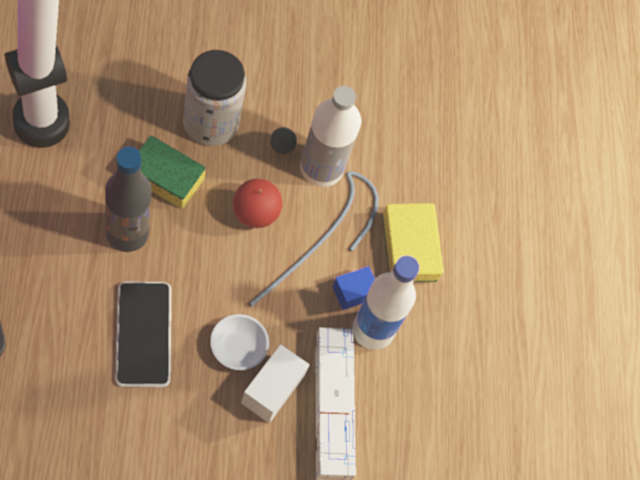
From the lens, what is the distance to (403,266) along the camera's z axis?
1580mm

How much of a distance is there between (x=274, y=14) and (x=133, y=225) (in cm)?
46.2

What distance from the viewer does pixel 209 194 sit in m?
1.837

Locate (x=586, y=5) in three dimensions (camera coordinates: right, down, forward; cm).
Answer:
(43.0, -37.8, 206.8)

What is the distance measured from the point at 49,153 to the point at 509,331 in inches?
27.63

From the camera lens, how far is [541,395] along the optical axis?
178.7cm

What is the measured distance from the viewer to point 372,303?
1.659 meters

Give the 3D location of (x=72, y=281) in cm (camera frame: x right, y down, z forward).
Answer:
(-33.9, 5.7, 175.4)

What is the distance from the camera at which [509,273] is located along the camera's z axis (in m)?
1.856

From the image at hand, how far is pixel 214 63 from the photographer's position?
175.7cm

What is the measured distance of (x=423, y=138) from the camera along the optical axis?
75.79 inches

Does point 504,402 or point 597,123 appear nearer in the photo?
point 504,402

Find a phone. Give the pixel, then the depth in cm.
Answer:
(143, 334), 173.0 cm

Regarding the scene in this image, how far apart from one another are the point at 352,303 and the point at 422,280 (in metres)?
0.113

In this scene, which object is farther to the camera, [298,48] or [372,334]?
[298,48]

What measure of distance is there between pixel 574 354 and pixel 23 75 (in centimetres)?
85.0

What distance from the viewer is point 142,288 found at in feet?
5.762

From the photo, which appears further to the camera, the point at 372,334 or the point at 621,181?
the point at 621,181
